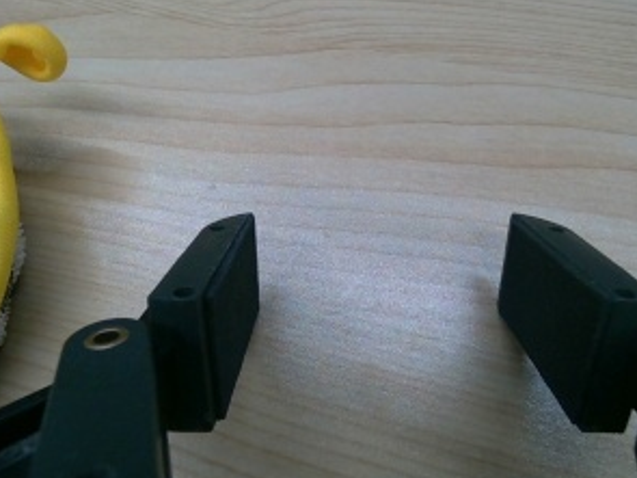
Camera-to-point at 299,27 range? (Unit: meters) Close to 0.156 meters.
Looking at this photo, what's the depth of the point at 532,61? (Unit: meters) Close to 0.144 meters.
Tell me the distance from the viewpoint to the point at 350,373. (Unit: meters) The camera is 0.105 meters from the point at 350,373.
What's the range from the camera to the point at 186,171? (Unit: meters) The point at 186,171 sits about 0.131 meters away.
The point at 540,295 nearer to the lens than the point at 419,171? Yes or no? yes
From the camera, how far is the point at 175,396? (Unit: meters) Maybe 0.070 meters.
